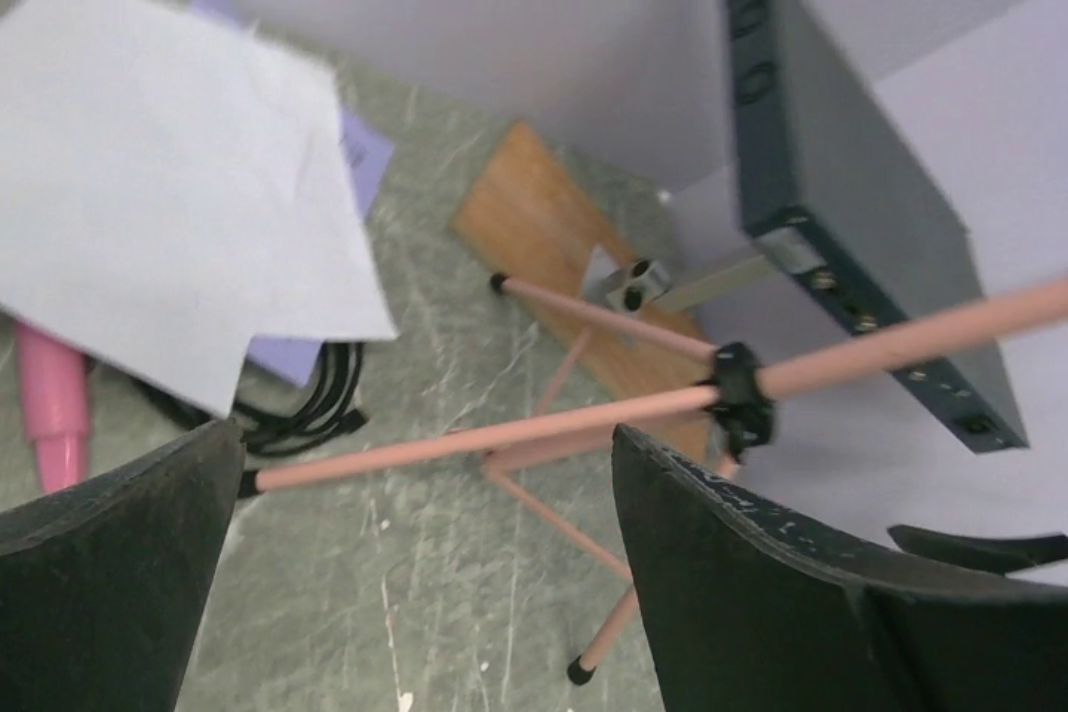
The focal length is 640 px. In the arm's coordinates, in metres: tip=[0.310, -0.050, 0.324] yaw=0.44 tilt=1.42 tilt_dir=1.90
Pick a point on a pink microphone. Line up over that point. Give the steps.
Pink microphone: pixel (51, 362)
Spot straight below the gripper: (106, 589)
Error right in the picture ≈ -0.064 m
Error up in the picture ≈ 0.109 m
Picture right, in the arm's axes = (cos(yaw), sin(yaw)) = (cos(0.44), sin(0.44)) = (0.905, 0.426)
Picture up, in the arm's axes = (-sin(yaw), cos(yaw)) = (-0.426, 0.905)
Move = error right × picture right + error up × picture up = -0.064 × (0.905, 0.426) + 0.109 × (-0.426, 0.905) = (-0.104, 0.071) m
Goal = tip + move = (0.310, -0.050) + (-0.104, 0.071) = (0.206, 0.021) m
Length of the move = √((-0.104)² + 0.071²) = 0.126 m
Already lined up (within 0.02 m)? 0.126 ≥ 0.02, so no
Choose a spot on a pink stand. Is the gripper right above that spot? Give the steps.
Pink stand: pixel (967, 325)
Spot straight below the gripper: (106, 589)
Error right in the picture ≈ 0.253 m
Error up in the picture ≈ 0.098 m
Picture right, in the arm's axes = (cos(yaw), sin(yaw)) = (cos(0.44), sin(0.44)) = (0.905, 0.426)
Picture up, in the arm's axes = (-sin(yaw), cos(yaw)) = (-0.426, 0.905)
Move = error right × picture right + error up × picture up = 0.253 × (0.905, 0.426) + 0.098 × (-0.426, 0.905) = (0.187, 0.196) m
Goal = tip + move = (0.310, -0.050) + (0.187, 0.196) = (0.497, 0.146) m
Length of the move = √(0.187² + 0.196²) = 0.271 m
Lined up (within 0.02 m)? 0.271 ≥ 0.02, so no
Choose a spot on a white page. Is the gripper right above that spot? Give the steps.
White page: pixel (82, 178)
Spot straight below the gripper: (106, 589)
Error right in the picture ≈ -0.081 m
Error up in the picture ≈ 0.222 m
Picture right, in the arm's axes = (cos(yaw), sin(yaw)) = (cos(0.44), sin(0.44)) = (0.905, 0.426)
Picture up, in the arm's axes = (-sin(yaw), cos(yaw)) = (-0.426, 0.905)
Move = error right × picture right + error up × picture up = -0.081 × (0.905, 0.426) + 0.222 × (-0.426, 0.905) = (-0.168, 0.166) m
Goal = tip + move = (0.310, -0.050) + (-0.168, 0.166) = (0.142, 0.116) m
Length of the move = √((-0.168)² + 0.166²) = 0.236 m
Lined up (within 0.02 m)? 0.236 ≥ 0.02, so no
